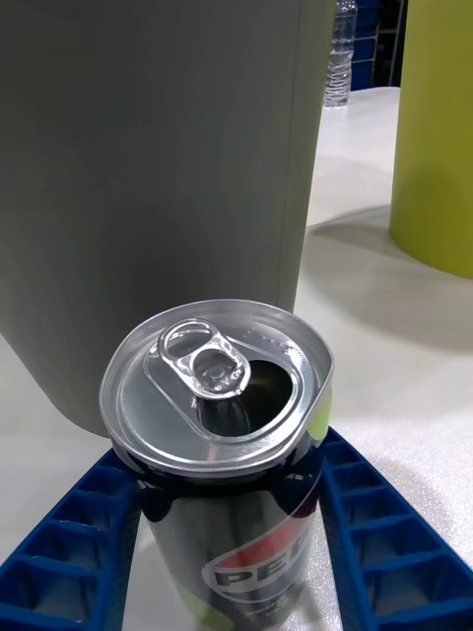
### Give me the depth of the green bin at [439, 127]. (in metres) Just the number.
0.252

### Is the distance from the camera to the spot at pixel [324, 303] greater than the distance to the spot at pixel [240, 15]?
Yes

### Which lies at the greater depth: the spot at pixel [40, 569] or the spot at pixel [340, 290]?
spot at pixel [340, 290]

### Estimate the true distance between the spot at pixel [349, 155] and the green bin at [439, 127]. (in metres) Just the number.
0.310

### Is the camera more than 0.05 m away from the spot at pixel [265, 343]?
Yes

### Using depth, how far is the spot at pixel [340, 290] from the spot at pixel [265, 343] (metres)? Just the number.
0.207

### how far away is the spot at pixel [40, 569] from the spot at pixel [250, 20]
(in metres) Just the number.
0.132

### What distance is the spot at pixel [349, 155] from the camera at (metres)? Just the number.
0.543

